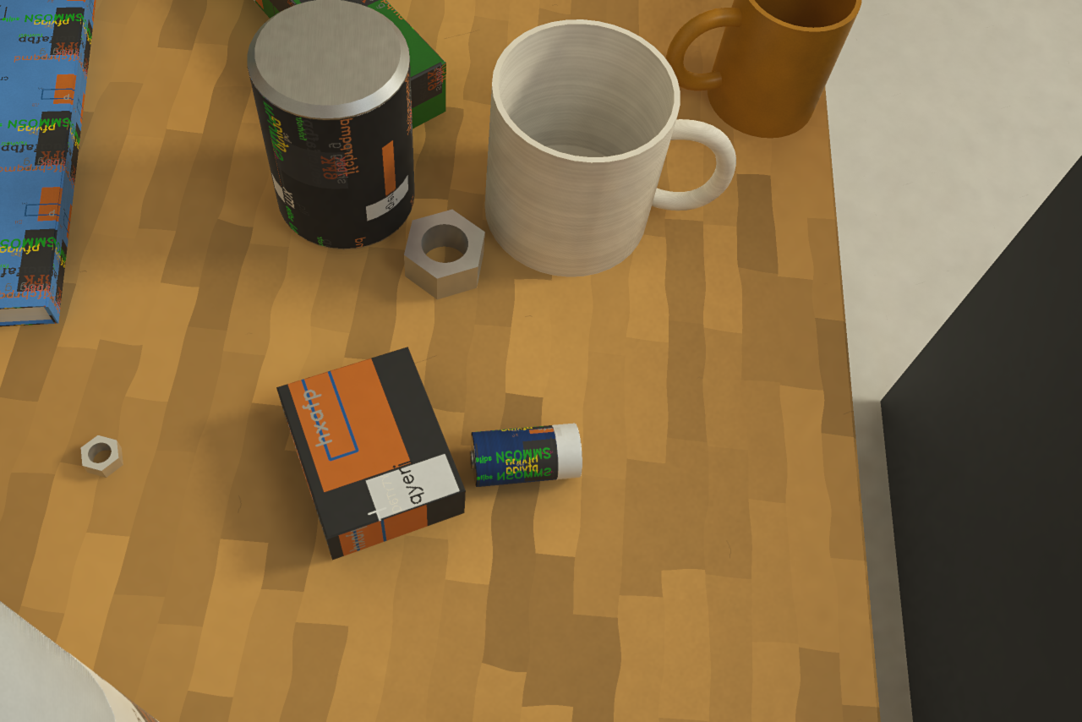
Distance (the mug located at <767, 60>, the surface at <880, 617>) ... 79.3 centimeters.
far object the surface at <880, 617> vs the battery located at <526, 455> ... The surface at <880, 617>.
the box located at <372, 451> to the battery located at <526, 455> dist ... 7.0 centimeters.
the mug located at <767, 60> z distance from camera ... 57.3 centimeters.
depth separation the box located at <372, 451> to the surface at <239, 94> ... 13.2 centimeters.
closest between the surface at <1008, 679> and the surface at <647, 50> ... The surface at <647, 50>.
